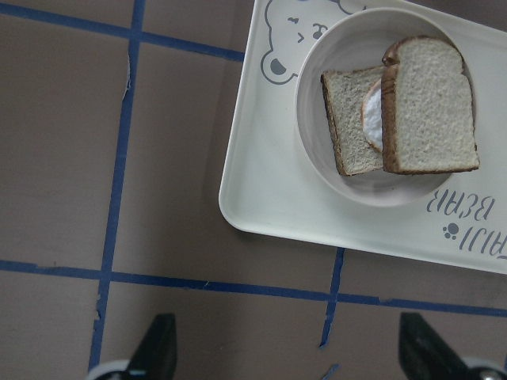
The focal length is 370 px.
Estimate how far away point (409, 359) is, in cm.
13.5
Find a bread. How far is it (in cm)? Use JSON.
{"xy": [426, 93], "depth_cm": 34.6}
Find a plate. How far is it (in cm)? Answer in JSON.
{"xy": [356, 43], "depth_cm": 37.5}
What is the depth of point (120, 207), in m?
0.36
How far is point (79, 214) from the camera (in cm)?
35.6
